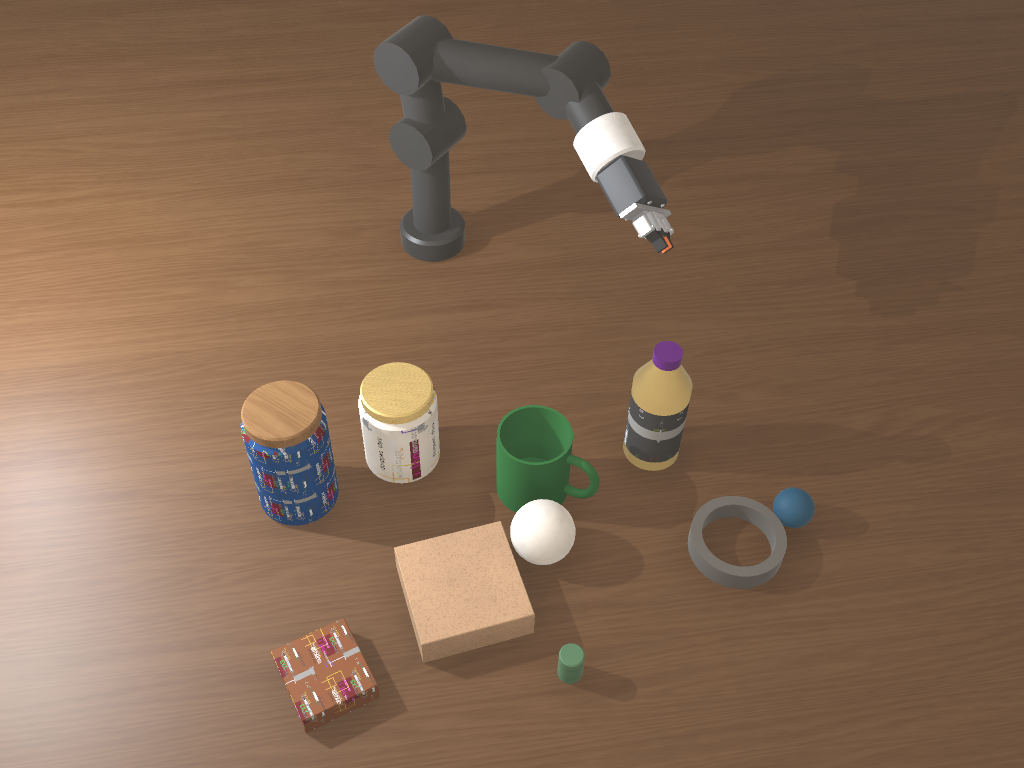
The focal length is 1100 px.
**Which lies at a shorter distance from the camera: the mug at (537, 444) or the box at (325, 675)?**
The box

**At what distance from the camera does pixel (1013, 261) appear?**
4.8 feet

**Measure how far the ball at (794, 507) and the mug at (537, 444) are from each other.**
0.9 feet

**Pixel (310, 210) or the ball at (794, 507): which one is farther away from the camera?**
Pixel (310, 210)

**Tell me the distance between the camera and pixel (828, 291).**
4.6 feet

**Work out how far pixel (77, 411) is from the camera's viewpoint.**
4.1 feet

**How much more depth does pixel (566, 32) have than pixel (585, 176)?**
0.8 feet

